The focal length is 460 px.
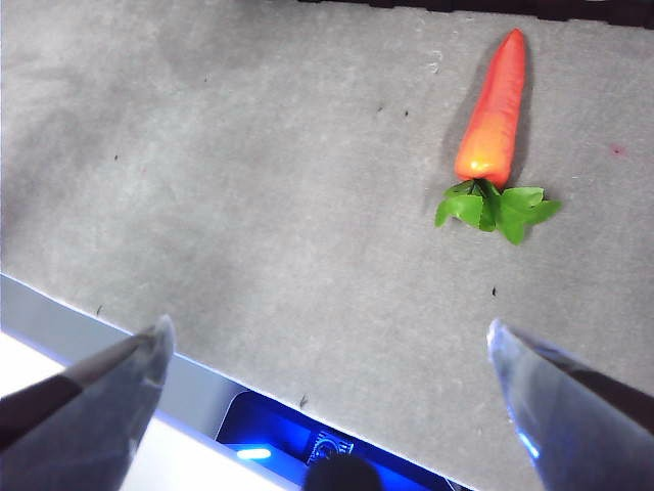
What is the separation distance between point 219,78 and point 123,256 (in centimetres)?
20.1

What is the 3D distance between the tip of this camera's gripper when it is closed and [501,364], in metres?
0.05

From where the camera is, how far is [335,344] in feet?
1.17

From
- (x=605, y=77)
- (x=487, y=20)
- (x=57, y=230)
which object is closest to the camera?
(x=605, y=77)

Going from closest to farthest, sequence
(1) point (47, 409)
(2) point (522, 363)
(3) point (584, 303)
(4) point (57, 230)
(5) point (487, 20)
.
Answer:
1. (1) point (47, 409)
2. (2) point (522, 363)
3. (3) point (584, 303)
4. (5) point (487, 20)
5. (4) point (57, 230)

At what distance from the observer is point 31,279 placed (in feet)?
1.54

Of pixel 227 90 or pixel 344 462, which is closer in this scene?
pixel 344 462

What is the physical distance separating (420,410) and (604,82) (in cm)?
28.1

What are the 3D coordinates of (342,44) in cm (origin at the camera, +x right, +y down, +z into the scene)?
(0.7, -18.8, 43.5)

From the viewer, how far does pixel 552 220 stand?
334mm

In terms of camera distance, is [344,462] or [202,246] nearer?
[344,462]

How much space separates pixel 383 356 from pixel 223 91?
0.30m

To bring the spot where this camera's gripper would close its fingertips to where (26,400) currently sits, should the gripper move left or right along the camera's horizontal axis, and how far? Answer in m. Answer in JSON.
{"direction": "left", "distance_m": 0.056}

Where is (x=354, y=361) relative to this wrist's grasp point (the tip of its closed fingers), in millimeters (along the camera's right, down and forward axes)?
(14, 63, 216)

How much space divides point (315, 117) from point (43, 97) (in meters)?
0.35

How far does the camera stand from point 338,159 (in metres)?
0.40

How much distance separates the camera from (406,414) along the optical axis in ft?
1.08

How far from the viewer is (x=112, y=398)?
0.10 m

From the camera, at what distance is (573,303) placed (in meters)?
0.32

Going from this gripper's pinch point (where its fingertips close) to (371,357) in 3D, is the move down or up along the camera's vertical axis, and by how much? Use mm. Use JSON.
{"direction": "down", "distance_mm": 59}

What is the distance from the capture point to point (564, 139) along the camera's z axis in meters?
0.35

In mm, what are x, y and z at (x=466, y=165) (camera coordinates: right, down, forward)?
(94, -56, 330)

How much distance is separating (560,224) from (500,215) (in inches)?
1.85

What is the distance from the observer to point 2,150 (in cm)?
54.2

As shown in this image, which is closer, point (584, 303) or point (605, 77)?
point (584, 303)

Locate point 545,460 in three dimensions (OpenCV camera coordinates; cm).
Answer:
(4.8, 4.9, 10.5)

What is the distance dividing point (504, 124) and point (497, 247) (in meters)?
0.09
